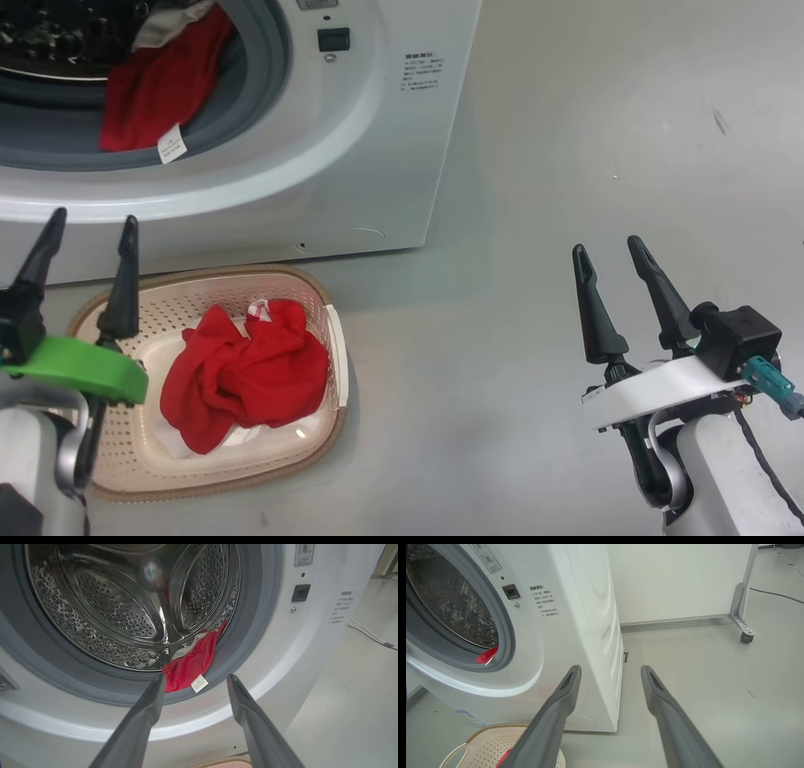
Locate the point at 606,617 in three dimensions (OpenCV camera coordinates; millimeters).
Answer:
(10, -138, 433)

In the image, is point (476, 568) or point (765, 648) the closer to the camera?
point (476, 568)

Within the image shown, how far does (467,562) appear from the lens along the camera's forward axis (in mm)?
213

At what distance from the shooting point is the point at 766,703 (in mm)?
440

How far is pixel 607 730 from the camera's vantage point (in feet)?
1.50

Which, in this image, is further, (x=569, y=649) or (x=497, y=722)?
(x=497, y=722)

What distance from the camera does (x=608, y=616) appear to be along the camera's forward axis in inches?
18.11

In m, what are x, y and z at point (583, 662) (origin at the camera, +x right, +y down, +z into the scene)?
(-0.036, -0.007, 0.280)

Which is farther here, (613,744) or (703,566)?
(703,566)

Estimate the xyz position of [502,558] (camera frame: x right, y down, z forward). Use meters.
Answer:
(-0.128, -0.138, 0.193)

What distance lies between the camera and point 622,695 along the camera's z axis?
595 millimetres

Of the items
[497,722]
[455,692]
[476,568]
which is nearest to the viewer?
[476,568]

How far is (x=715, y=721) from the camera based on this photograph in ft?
1.44

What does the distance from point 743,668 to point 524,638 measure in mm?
738

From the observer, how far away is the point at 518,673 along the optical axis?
354 mm

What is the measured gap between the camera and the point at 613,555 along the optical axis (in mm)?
652

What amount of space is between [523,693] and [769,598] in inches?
56.88

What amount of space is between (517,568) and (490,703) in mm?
402

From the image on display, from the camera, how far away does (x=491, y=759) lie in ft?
1.48

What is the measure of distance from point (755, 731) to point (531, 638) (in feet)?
1.99

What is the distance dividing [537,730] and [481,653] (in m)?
0.46

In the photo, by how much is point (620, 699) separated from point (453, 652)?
496mm

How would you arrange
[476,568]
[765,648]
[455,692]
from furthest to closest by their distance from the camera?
[765,648] > [455,692] > [476,568]
